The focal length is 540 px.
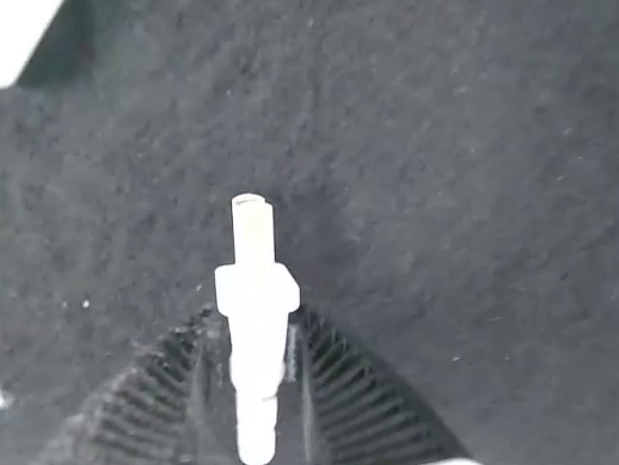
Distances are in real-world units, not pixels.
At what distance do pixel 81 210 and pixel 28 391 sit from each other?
4.7cm

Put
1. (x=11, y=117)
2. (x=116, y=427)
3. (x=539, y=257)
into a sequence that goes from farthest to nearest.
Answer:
1. (x=539, y=257)
2. (x=11, y=117)
3. (x=116, y=427)

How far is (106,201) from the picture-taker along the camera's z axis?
116 mm

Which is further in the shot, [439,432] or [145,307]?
[145,307]

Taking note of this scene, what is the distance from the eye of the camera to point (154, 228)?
4.67 inches

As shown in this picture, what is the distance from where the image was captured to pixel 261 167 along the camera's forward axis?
4.59 inches

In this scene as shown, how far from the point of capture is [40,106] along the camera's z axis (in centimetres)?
10.9

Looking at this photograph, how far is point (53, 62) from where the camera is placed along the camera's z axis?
107mm

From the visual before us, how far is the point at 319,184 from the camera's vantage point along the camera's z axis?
0.119 meters

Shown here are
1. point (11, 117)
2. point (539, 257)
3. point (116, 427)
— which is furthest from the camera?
point (539, 257)

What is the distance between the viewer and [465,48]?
0.113 meters

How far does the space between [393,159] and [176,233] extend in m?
0.050

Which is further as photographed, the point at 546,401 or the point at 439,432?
the point at 546,401

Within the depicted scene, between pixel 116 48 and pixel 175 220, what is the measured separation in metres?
0.036

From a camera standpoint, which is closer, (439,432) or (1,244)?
(439,432)

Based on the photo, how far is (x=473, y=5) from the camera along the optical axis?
0.364 ft

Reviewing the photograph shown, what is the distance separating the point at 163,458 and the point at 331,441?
0.026 metres

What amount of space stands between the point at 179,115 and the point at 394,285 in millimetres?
61

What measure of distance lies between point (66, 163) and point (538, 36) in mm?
101

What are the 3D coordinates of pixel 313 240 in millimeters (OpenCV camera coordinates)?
(1, 2, 122)

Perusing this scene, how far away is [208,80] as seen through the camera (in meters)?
0.110

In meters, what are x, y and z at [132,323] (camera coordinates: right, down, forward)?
(-0.041, 0.021, 0.124)

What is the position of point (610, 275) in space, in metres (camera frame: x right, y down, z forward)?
(0.072, 0.010, 0.133)
